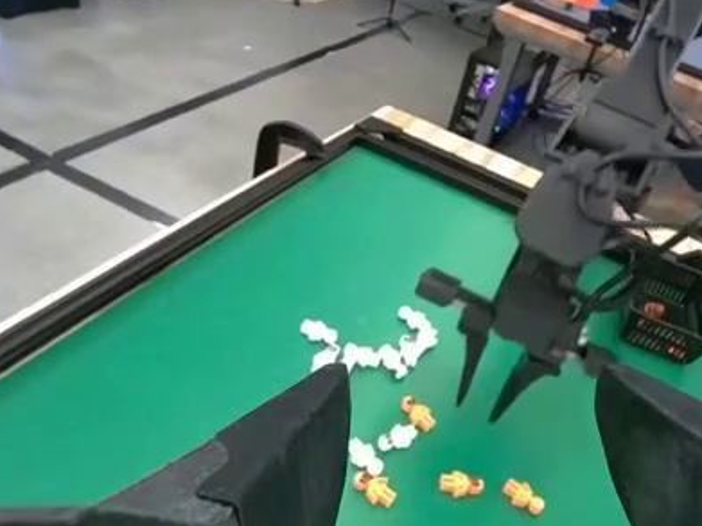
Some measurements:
What's the distance to the spot at pixel 191,35 from the camera position?
a. 217.3 inches
b. 132.3 inches
=> b
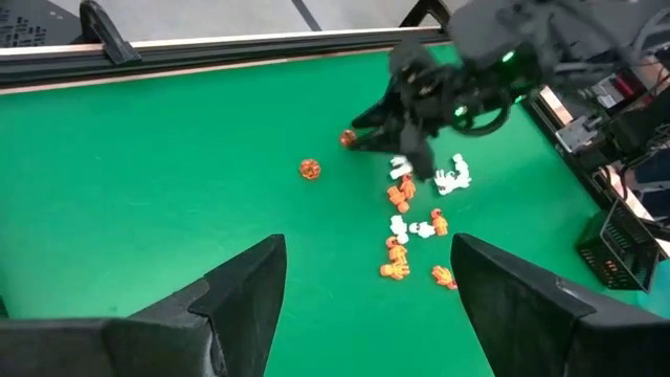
What's the distance to the spot at pixel 374,194 from the camera position?
a. 16.5 inches
b. 39.2 inches
c. 10.7 inches
d. 25.4 inches
=> a
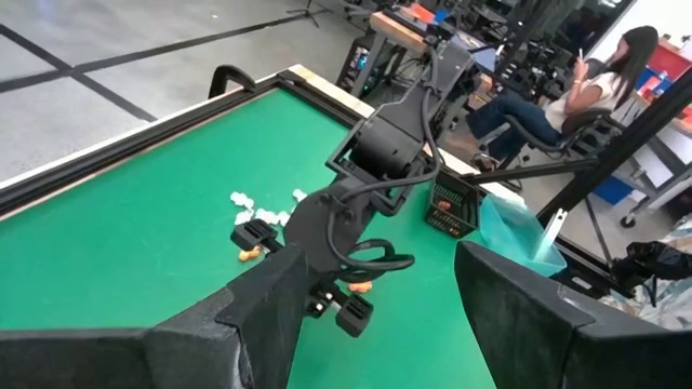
What's the distance to the spot at pixel 254,177 from the camera position?
a. 23.8 inches
b. 35.8 inches
=> a
